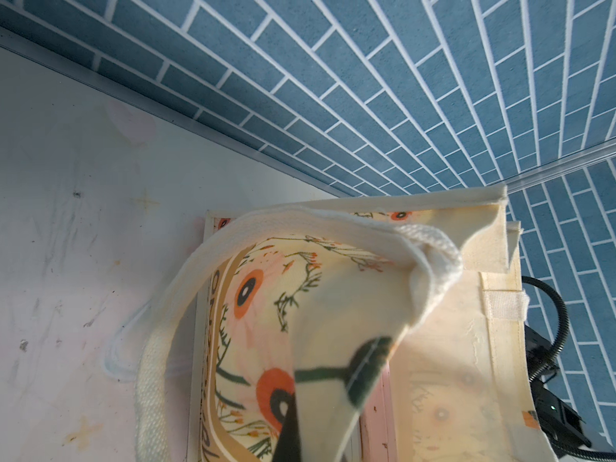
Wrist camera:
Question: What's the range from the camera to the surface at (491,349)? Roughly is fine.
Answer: Its depth is about 28 cm.

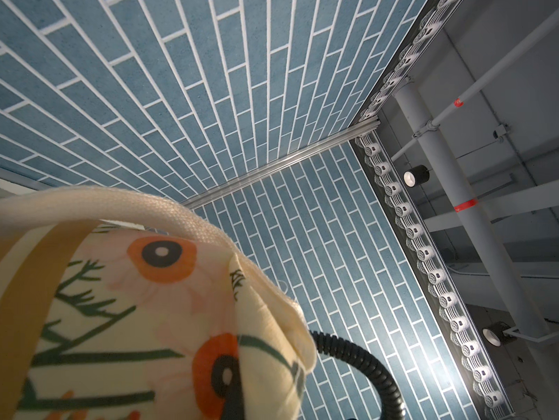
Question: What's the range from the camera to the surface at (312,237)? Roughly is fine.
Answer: Its depth is about 84 cm.

